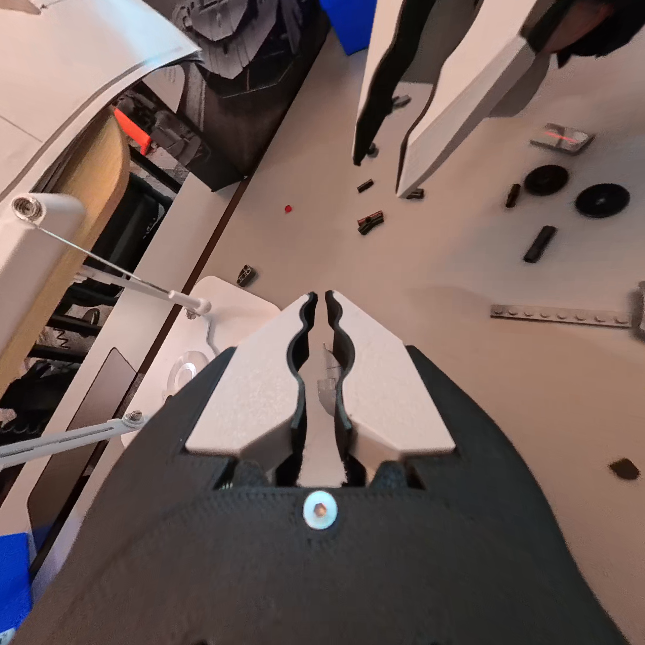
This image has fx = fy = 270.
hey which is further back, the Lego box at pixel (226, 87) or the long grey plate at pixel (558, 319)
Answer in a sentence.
I think the Lego box.

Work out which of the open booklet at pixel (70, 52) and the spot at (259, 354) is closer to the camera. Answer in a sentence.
That's the spot at (259, 354).

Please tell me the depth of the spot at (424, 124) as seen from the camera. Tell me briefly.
4.5 in from the camera.

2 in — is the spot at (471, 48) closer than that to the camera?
no

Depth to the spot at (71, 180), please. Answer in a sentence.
I'd say 5.9 in.

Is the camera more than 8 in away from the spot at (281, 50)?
yes

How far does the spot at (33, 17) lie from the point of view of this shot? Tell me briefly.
Around 5.6 in.

